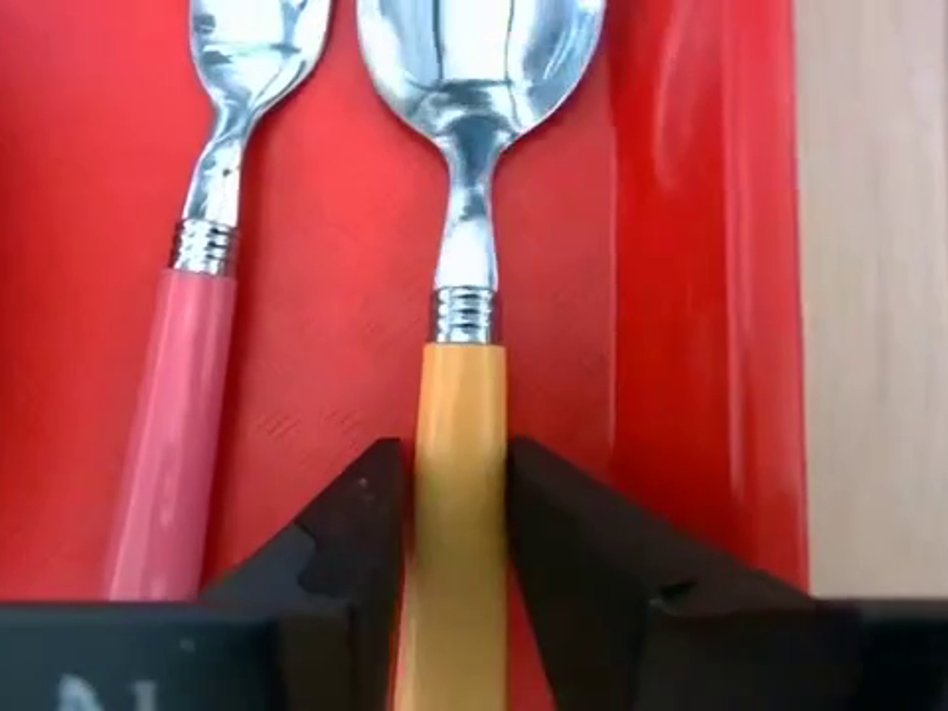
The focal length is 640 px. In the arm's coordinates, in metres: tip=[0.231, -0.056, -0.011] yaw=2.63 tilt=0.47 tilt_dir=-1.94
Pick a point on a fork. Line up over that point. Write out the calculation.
Fork: at (196, 297)
Going straight down, the gripper lands at: (453, 472)
Offset right in the picture: about -0.040 m
Offset up in the picture: about 0.029 m
Picture right, in the arm's axes = (cos(yaw), sin(yaw)) = (cos(2.63), sin(2.63)) = (-0.872, 0.490)
Picture up, in the arm's axes = (-sin(yaw), cos(yaw)) = (-0.490, -0.872)
Move = offset right * picture right + offset up * picture up = -0.040 * (-0.872, 0.490) + 0.029 * (-0.490, -0.872) = (0.021, -0.045) m
New position = tip + move = (0.231, -0.056) + (0.021, -0.045) = (0.252, -0.101) m
Length of the move = sqrt(0.021^2 + (-0.045)^2) = 0.050 m
Lined up before moving (within 0.02 m)? 0.050 >= 0.02, so no
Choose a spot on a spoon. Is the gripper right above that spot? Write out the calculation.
Spoon: at (463, 297)
Going straight down, the gripper lands at: (453, 472)
Offset right in the picture: about 0.003 m
Offset up in the picture: about 0.028 m
Picture right, in the arm's axes = (cos(yaw), sin(yaw)) = (cos(2.63), sin(2.63)) = (-0.872, 0.490)
Picture up, in the arm's axes = (-sin(yaw), cos(yaw)) = (-0.490, -0.872)
Move = offset right * picture right + offset up * picture up = 0.003 * (-0.872, 0.490) + 0.028 * (-0.490, -0.872) = (-0.016, -0.023) m
New position = tip + move = (0.231, -0.056) + (-0.016, -0.023) = (0.215, -0.079) m
Length of the move = sqrt((-0.016)^2 + (-0.023)^2) = 0.028 m
Lined up (within 0.02 m)? 0.028 >= 0.02, so no
